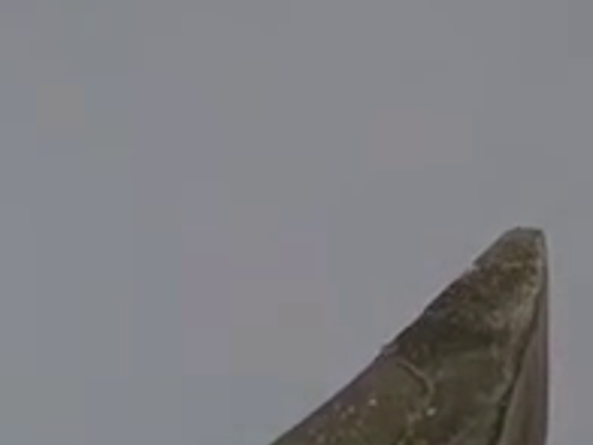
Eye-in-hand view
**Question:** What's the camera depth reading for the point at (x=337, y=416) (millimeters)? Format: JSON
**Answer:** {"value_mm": 66}

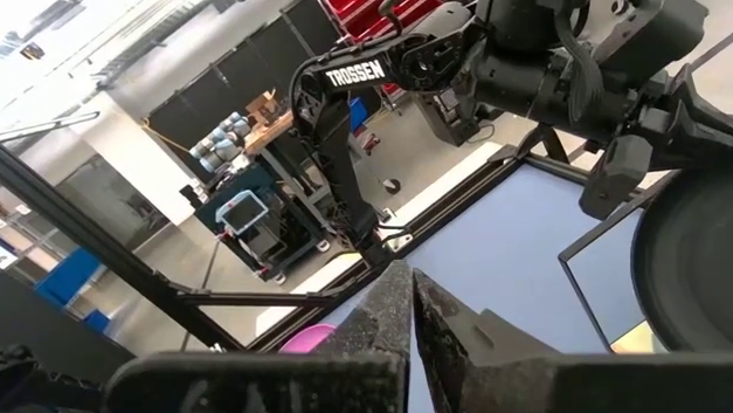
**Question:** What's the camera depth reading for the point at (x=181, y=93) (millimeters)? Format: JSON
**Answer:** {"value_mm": 4185}

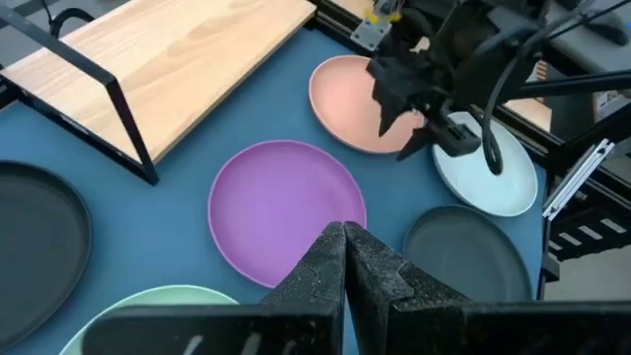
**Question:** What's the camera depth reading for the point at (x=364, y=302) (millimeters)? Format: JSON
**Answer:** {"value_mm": 77}

